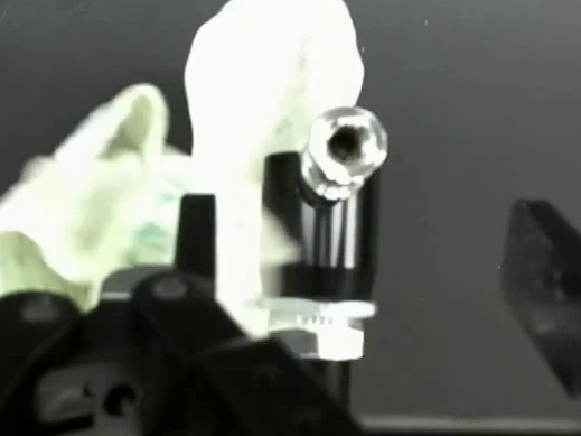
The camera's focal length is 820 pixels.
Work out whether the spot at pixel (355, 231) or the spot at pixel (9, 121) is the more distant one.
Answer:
the spot at pixel (9, 121)
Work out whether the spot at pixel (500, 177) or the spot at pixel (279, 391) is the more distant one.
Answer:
the spot at pixel (500, 177)
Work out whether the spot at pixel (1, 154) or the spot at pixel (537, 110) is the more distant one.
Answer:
the spot at pixel (537, 110)
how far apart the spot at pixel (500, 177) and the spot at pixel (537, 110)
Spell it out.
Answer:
four centimetres
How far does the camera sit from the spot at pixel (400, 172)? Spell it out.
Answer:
forty-three centimetres
